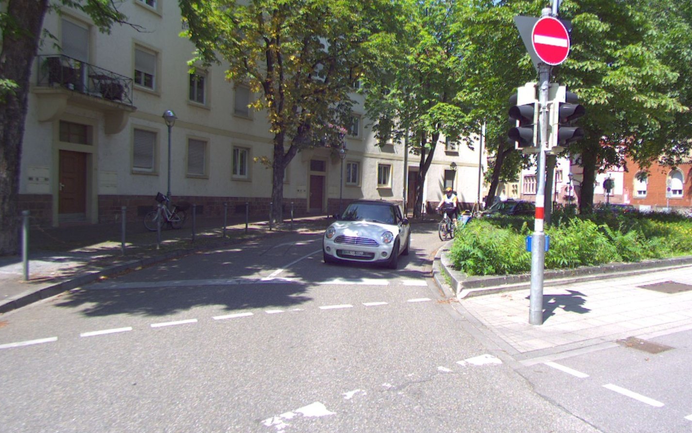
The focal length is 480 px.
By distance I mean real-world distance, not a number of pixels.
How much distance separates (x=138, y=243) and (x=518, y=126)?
9869mm

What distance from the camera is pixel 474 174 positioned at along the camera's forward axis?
38352mm

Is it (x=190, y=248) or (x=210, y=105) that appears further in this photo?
(x=210, y=105)

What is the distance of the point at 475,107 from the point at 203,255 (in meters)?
10.1

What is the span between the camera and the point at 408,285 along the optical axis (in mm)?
8351

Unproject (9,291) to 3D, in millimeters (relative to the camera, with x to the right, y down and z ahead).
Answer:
(-4599, 988, 6769)

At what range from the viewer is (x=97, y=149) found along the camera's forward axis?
16522mm

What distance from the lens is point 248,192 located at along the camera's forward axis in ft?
80.5

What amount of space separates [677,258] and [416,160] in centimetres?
2491

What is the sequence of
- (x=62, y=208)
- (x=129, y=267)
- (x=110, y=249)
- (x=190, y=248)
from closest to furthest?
(x=129, y=267), (x=110, y=249), (x=190, y=248), (x=62, y=208)

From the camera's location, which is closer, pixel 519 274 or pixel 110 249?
pixel 519 274

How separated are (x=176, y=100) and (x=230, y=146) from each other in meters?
3.85

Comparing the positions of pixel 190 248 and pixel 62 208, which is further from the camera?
pixel 62 208

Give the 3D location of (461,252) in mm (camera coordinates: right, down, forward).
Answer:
(2121, 628, 8750)

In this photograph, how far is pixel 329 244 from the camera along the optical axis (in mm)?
10326

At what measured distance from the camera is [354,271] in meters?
9.50

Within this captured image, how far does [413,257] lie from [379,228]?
2.18m

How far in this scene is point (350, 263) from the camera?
1058 cm

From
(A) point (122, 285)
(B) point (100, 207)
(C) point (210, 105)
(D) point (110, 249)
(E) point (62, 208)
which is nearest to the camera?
(A) point (122, 285)

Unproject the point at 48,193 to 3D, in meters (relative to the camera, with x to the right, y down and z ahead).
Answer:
(-8.88, -0.68, 14.65)

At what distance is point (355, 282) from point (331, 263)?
2190 millimetres

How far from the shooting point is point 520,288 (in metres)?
8.25

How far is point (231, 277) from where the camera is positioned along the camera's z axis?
856 cm
